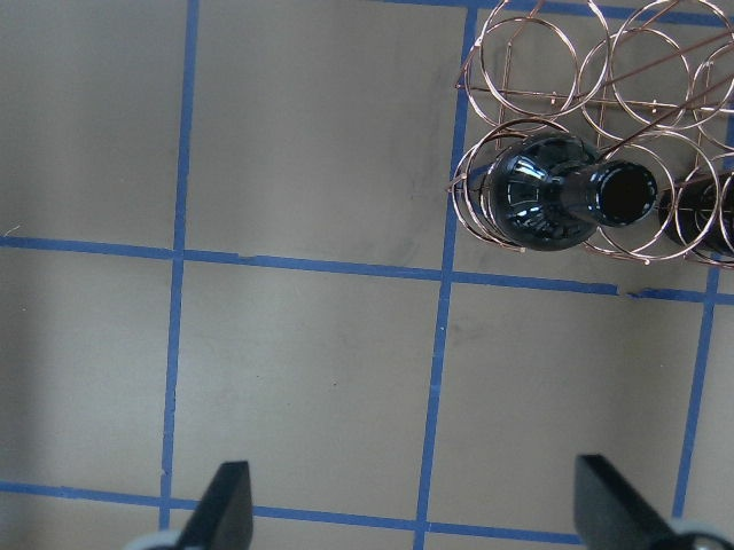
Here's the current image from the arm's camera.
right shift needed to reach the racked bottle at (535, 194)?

yes

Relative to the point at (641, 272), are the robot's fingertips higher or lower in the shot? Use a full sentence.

The robot's fingertips are lower in the shot.

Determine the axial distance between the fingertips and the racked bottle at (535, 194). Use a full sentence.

Projected onto the approach axis, the distance from the fingertips to the racked bottle at (535, 194) comes to 144 millimetres.

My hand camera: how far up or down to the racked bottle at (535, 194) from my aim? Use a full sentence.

Measured in the wrist cam image, the racked bottle at (535, 194)'s vertical distance from the end effector's aim line is 91 millimetres up.

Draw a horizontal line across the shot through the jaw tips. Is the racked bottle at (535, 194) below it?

No.

